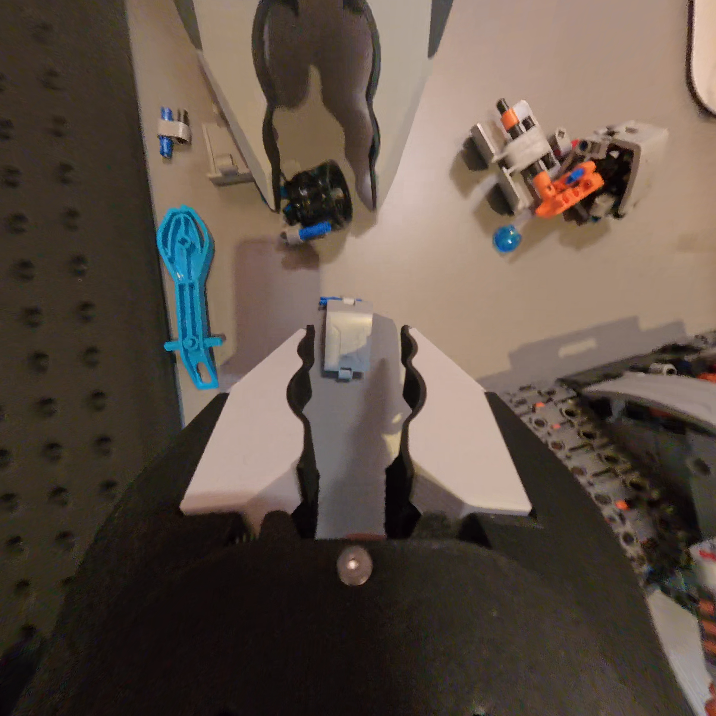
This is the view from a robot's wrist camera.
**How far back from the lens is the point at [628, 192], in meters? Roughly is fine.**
Maybe 0.16 m.

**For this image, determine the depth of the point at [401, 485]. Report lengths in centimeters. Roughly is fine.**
Estimated at 18 cm.

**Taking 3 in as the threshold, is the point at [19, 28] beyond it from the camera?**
yes

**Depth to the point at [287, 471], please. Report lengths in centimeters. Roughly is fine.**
I'd estimate 7 cm.

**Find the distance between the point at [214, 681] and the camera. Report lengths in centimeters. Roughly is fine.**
That's 4 cm.

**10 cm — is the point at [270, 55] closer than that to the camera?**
no

